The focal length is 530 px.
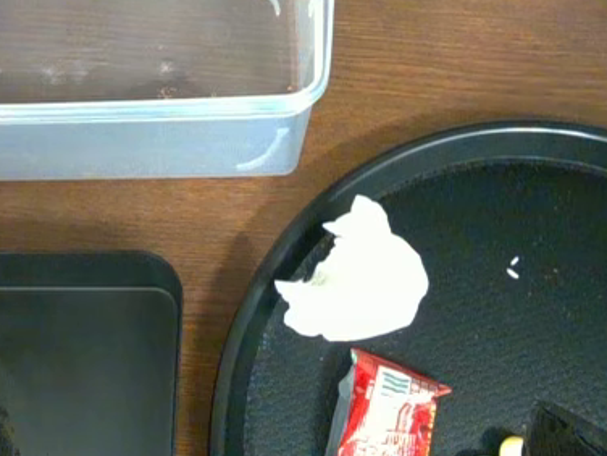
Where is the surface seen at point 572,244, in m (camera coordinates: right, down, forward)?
(0.158, 0.010, 0.317)

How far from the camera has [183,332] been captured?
0.292m

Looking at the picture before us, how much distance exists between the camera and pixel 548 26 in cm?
37.9

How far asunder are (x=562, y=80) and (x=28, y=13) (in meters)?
0.372

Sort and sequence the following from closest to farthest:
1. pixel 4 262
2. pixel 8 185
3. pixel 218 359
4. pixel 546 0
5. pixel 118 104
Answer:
pixel 118 104 → pixel 218 359 → pixel 4 262 → pixel 8 185 → pixel 546 0

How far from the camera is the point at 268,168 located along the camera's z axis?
31.7cm

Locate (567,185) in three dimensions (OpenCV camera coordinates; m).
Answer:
(0.161, -0.026, 0.330)

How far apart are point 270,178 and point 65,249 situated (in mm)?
131

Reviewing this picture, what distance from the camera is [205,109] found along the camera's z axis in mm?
234

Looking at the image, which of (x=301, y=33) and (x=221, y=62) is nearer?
(x=301, y=33)

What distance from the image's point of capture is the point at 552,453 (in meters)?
0.088

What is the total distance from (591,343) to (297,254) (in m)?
0.171

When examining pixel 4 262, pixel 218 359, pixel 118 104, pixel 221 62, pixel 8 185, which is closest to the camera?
pixel 118 104

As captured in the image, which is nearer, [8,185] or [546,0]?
[8,185]

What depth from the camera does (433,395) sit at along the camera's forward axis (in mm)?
275

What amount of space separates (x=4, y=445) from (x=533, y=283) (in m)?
0.288

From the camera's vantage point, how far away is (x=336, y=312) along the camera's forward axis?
0.256 metres

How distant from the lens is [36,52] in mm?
353

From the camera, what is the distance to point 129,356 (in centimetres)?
28.3

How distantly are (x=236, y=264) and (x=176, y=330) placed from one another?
0.051 m

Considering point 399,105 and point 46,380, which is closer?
point 46,380

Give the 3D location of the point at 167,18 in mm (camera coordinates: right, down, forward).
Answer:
(-96, -146, 367)

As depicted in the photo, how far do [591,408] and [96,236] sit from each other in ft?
0.971
